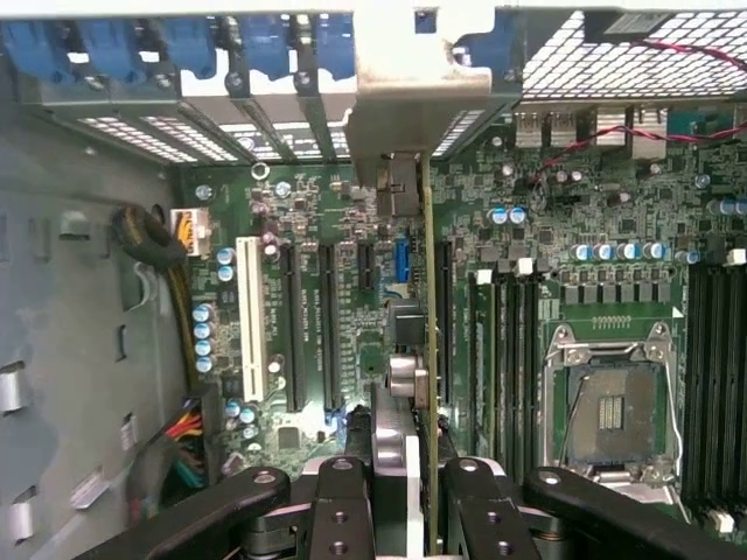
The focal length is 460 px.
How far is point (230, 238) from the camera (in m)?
0.245
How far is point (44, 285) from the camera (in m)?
0.145
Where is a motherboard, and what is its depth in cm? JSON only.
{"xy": [585, 271], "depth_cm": 25.1}
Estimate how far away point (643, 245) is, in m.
0.251
